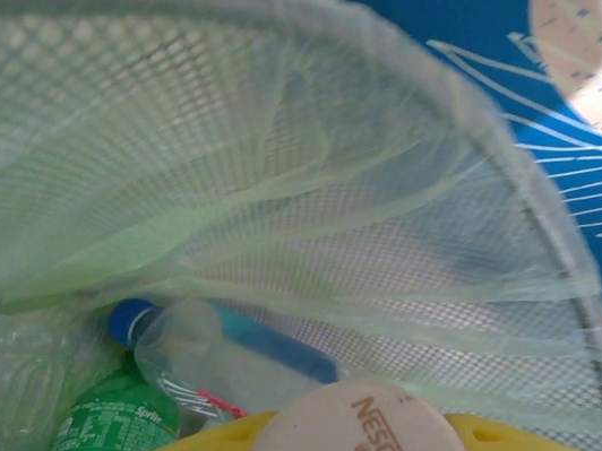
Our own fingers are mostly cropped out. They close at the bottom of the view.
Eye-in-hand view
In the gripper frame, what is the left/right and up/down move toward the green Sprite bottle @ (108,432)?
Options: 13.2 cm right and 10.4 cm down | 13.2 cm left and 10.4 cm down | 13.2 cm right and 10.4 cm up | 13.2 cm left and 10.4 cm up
13.2 cm left and 10.4 cm down

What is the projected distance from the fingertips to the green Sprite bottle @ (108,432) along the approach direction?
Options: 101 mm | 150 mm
101 mm

